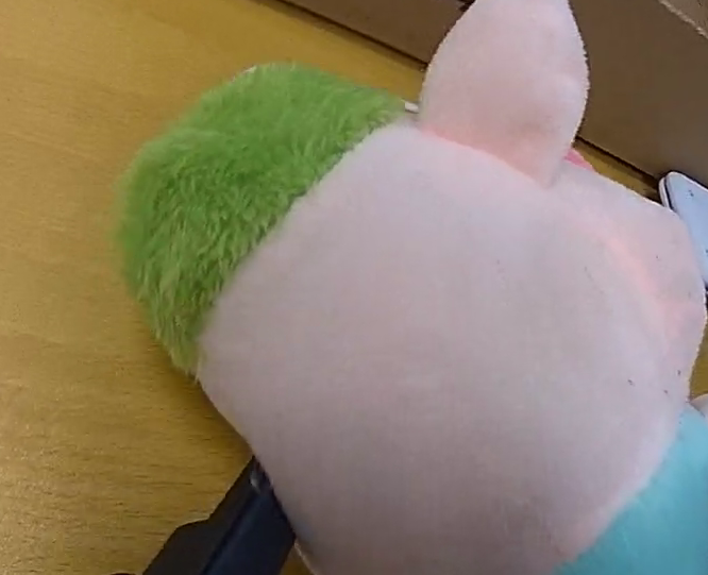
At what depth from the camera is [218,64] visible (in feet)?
0.687

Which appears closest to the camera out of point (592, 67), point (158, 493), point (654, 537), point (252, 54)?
point (654, 537)

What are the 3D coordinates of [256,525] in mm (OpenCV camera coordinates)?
(-17, 37, 98)

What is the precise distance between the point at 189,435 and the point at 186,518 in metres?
0.021

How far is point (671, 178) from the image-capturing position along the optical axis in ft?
0.947

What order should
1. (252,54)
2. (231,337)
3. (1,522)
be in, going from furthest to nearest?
(252,54) > (1,522) > (231,337)

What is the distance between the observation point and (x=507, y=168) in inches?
3.91

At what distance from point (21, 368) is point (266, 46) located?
0.139 m

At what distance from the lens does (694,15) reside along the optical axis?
0.471 m

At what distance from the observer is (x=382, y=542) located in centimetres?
9.5

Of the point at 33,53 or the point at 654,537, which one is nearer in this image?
the point at 654,537

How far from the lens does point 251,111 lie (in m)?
0.114

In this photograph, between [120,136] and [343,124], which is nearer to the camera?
[343,124]

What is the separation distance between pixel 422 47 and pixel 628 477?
7.98 inches

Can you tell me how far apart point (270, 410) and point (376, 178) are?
40 millimetres

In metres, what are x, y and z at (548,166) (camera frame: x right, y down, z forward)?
(0.031, -0.020, 0.100)

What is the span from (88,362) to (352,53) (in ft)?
0.507

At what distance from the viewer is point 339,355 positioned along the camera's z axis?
3.77 inches

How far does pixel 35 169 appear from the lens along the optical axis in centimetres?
16.4

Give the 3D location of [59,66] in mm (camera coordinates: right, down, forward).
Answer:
(-94, -65, 179)

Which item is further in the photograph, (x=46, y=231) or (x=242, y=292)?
(x=46, y=231)

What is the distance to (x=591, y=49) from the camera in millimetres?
237

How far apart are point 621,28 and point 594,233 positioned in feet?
0.552
